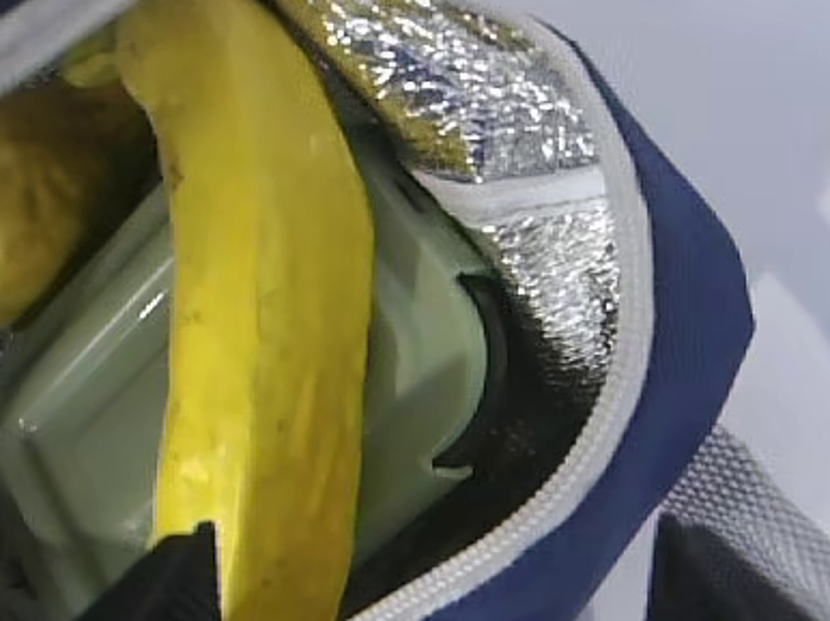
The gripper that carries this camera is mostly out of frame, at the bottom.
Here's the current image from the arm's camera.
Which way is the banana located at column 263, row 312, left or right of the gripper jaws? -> From the hand's current position, the banana located at column 263, row 312 is to the left.
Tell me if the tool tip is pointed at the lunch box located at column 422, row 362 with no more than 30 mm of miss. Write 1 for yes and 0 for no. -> 1
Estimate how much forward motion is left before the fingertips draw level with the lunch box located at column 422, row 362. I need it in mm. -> To be level with the lunch box located at column 422, row 362, the gripper must still advance 105 mm.
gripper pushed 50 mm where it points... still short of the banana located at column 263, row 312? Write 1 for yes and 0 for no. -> 1
